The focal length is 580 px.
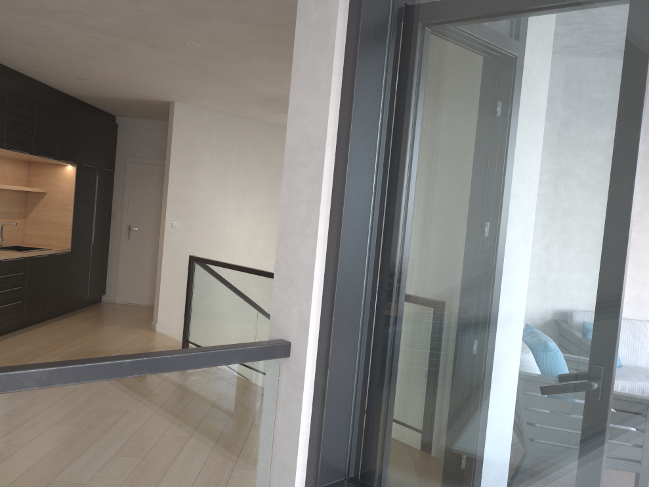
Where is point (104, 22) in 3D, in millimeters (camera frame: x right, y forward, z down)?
(-1501, 3958, -1503)

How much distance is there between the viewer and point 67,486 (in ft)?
4.77

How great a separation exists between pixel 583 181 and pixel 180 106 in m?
6.06

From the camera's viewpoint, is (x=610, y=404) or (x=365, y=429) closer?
(x=610, y=404)

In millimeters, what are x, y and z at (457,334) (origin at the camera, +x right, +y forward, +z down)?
(374, 1636, 255)

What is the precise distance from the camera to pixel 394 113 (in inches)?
72.1

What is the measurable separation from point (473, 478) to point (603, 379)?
1.53 ft

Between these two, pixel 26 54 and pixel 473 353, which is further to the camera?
pixel 26 54

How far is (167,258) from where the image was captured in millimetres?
6884

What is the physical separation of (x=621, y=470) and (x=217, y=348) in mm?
1085

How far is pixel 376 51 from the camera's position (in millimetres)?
1840

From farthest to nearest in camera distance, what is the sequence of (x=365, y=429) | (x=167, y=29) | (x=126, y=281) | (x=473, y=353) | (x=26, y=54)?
(x=126, y=281), (x=26, y=54), (x=167, y=29), (x=365, y=429), (x=473, y=353)

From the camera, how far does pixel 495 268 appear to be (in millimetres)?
1559

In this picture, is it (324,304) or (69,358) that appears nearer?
(324,304)

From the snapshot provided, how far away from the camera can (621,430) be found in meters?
1.32

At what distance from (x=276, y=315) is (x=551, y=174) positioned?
38.3 inches

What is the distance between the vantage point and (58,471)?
4.71ft

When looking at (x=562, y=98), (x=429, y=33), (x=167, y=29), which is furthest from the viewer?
(x=167, y=29)

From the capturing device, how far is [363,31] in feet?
5.87

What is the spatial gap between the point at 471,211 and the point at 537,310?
1.06 feet

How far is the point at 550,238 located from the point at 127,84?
5505 mm

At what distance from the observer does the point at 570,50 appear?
1.43 m

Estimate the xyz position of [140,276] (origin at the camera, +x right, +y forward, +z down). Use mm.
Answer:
(-2688, 8468, 483)
